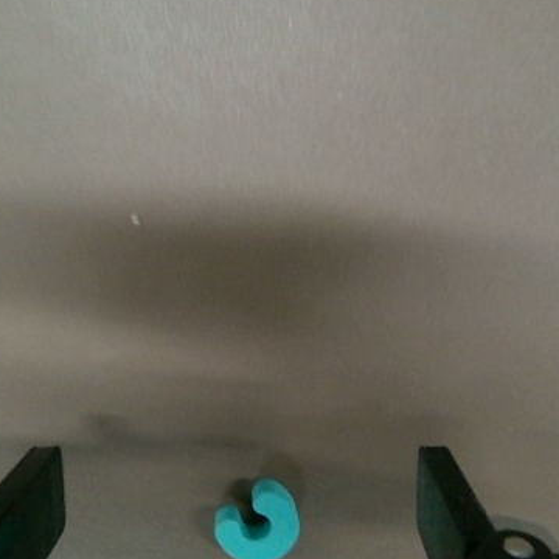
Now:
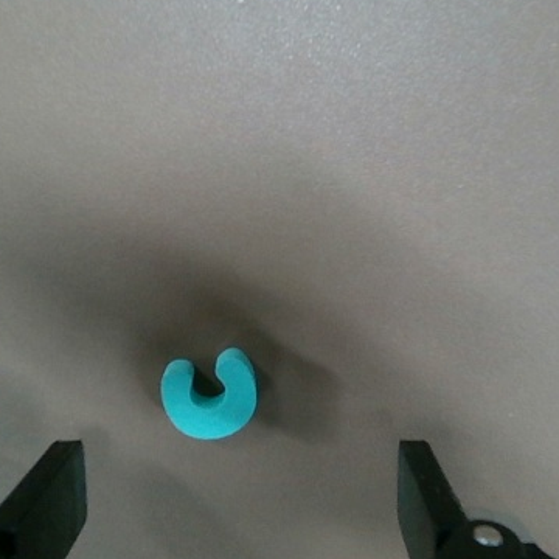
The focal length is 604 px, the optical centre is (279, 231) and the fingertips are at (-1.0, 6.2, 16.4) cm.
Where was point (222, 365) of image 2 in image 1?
[259, 501]
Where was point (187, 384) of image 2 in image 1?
[236, 526]
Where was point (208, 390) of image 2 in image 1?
[256, 521]
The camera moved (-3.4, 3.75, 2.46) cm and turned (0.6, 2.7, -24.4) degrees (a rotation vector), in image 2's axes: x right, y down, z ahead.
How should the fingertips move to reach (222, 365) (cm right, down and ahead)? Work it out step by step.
Match in image 1: (259, 501)
Lens distortion: small
With the camera's turn undone = (259, 501) rotated by (-0.6, -2.7, 24.4) degrees = (119, 472)
Parallax in y = 472 - 365 = 107 px
Pixels from centre = 472 - 231 = 241 px
Depth = (focal length * move down - pixels from centre * move ahead) / parallax = (604 * 3.75 - 241 * 2.46) / 107 = (2265 - 592.86) / 107 = 1672.14 / 107 = 15.6 cm
Right of the camera = (x - centre x) * depth / focal length = (222 - 279) * 15.6 / 604 = -1.5 cm
Down from the camera = (y - centre y) * depth / focal length = (365 - 231) * 15.6 / 604 = 3.5 cm
From the fingertips = (right, down, depth) - fingertips = (-1.5, 3.5, 15.6) - (-1.0, 6.2, 16.4) = (-0.5, -2.7, -0.8) cm
Between the fingers? no
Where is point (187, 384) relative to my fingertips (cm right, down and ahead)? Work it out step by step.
Match in image 1: (236, 526)
Lens distortion: small
With the camera's turn undone = (236, 526) rotated by (-0.6, -2.7, 24.4) degrees = (87, 486)
Parallax in y = 486 - 384 = 102 px
Pixels from centre = 486 - 231 = 255 px
Depth = (focal length * move down - pixels from centre * move ahead) / parallax = (604 * 3.75 - 255 * 2.46) / 102 = (2265 - 627.3) / 102 = 1637.7 / 102 = 16.1 cm
Right of the camera = (x - centre x) * depth / focal length = (187 - 279) * 16.1 / 604 = -2.5 cm
Down from the camera = (y - centre y) * depth / focal length = (384 - 231) * 16.1 / 604 = 4.1 cm
From the fingertips = (right, down, depth) - fingertips = (-2.5, 4.1, 16.1) - (-1.0, 6.2, 16.4) = (-1.5, -2.1, -0.3) cm
Between the fingers? no
